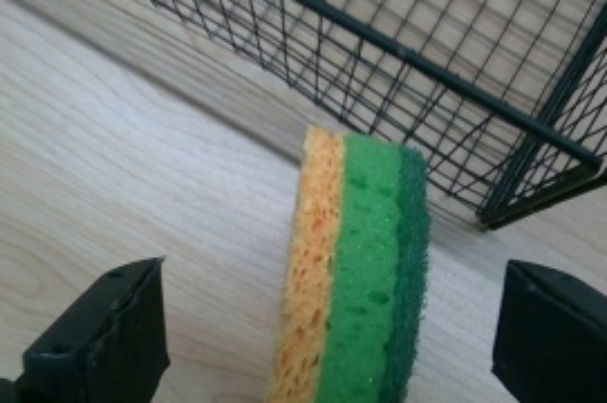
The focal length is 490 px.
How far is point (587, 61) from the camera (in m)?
0.199
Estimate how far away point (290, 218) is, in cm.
19.5
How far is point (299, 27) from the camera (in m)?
0.205
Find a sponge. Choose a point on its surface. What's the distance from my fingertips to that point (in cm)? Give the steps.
Where the fingertips would meet: at (326, 294), depth ≈ 11.2 cm
Sponge: at (352, 296), depth ≈ 9.1 cm
Forward = object depth − fingertip depth = 9.1 − 11.2 = -2.1 cm
Right of the fingertips ≈ 0.3 cm
Down from the fingertips ≈ -0.1 cm
Straight-line distance = √(forward² + right² + down²) = √((-2.1)² + 0.3² + (-0.1)²) = 2.1 cm
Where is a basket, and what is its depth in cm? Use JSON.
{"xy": [518, 79], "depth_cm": 20.0}
